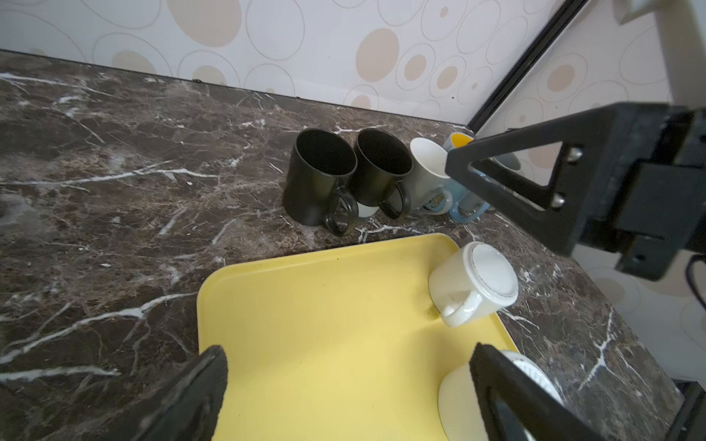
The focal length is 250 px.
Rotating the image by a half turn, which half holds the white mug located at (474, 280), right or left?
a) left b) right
a
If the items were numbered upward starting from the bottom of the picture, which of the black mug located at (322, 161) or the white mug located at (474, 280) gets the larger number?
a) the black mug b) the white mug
a
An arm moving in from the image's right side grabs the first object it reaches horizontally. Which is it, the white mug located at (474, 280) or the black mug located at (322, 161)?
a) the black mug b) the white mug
b
